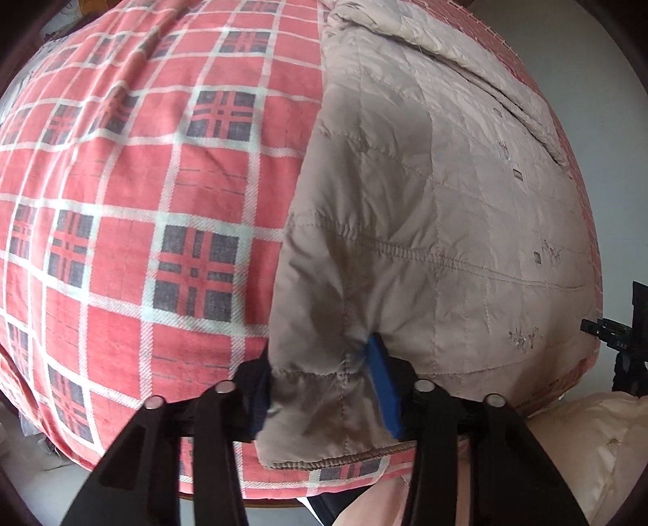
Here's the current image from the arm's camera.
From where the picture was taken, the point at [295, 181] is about 0.117 m away.
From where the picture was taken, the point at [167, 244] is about 0.096 m away.
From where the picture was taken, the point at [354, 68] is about 0.121 m away.
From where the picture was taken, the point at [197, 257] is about 0.100 m away.
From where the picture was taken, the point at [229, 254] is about 0.104 m away.
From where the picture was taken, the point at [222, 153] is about 0.108 m away.
